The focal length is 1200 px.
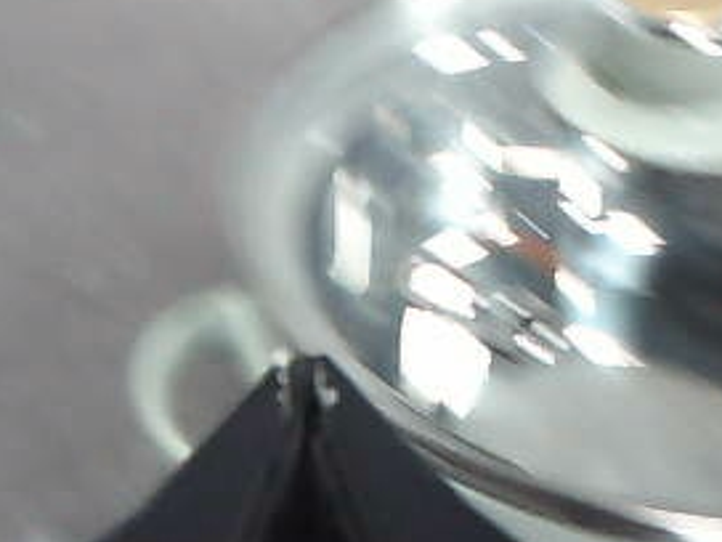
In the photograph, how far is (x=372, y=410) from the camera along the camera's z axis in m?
0.115

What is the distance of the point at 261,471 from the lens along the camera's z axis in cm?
10.4

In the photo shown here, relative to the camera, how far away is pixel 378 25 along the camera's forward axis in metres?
0.399

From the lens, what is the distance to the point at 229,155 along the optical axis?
579 millimetres

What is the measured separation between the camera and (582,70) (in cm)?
31.8

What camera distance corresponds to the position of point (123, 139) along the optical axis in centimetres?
59.3

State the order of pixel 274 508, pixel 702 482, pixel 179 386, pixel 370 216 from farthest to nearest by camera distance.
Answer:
1. pixel 702 482
2. pixel 370 216
3. pixel 179 386
4. pixel 274 508

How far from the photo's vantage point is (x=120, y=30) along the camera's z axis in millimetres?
673

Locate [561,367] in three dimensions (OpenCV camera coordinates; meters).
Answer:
(0.074, 0.035, 0.456)

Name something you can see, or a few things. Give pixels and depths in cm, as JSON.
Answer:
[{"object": "lid", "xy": [710, 288], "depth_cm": 43.3}]

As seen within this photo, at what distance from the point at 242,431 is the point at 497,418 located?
0.336m

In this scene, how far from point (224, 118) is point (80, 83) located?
89 mm

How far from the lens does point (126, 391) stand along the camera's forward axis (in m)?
0.463

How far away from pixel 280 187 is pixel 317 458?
0.793 feet

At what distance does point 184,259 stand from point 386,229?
6.11 inches

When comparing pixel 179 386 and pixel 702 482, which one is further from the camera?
pixel 702 482

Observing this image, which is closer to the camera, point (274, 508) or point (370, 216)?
point (274, 508)

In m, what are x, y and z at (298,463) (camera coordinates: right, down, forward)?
(-0.006, 0.017, 0.110)
